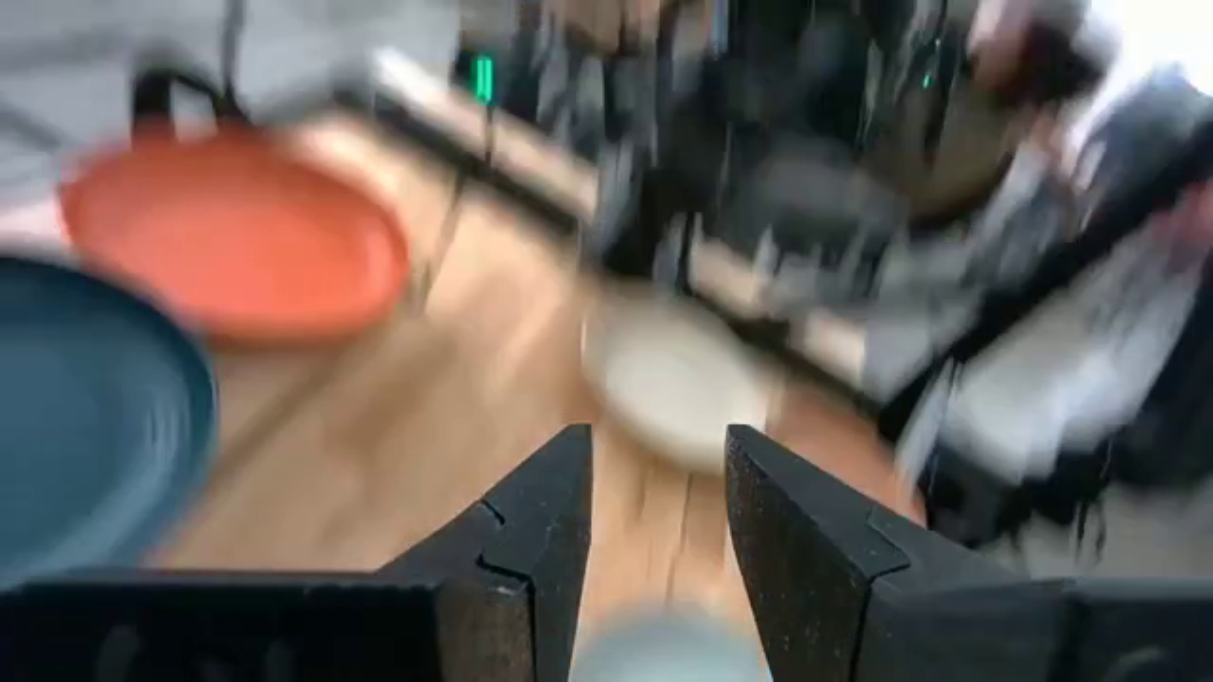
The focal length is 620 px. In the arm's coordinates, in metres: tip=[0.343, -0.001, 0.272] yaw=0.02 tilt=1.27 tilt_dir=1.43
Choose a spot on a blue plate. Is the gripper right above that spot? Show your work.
Blue plate: pixel (107, 379)
Going straight down, the gripper lands: below the image
Error right in the image ≈ -0.177 m
Error up in the image ≈ 0.146 m
Image right, in the arm's axes = (cos(yaw), sin(yaw)) = (cos(0.02), sin(0.02)) = (1.000, 0.020)
Image up, in the arm's axes = (-sin(yaw), cos(yaw)) = (-0.020, 1.000)
Move = error right × image right + error up × image up = -0.177 × (1.000, 0.020) + 0.146 × (-0.020, 1.000) = (-0.180, 0.142) m
New position = tip + move = (0.343, -0.001) + (-0.180, 0.142) = (0.163, 0.141) m
Distance to move = √((-0.180)² + 0.142²) = 0.229 m
Lined up (within 0.02 m)? 0.229 ≥ 0.02, so no
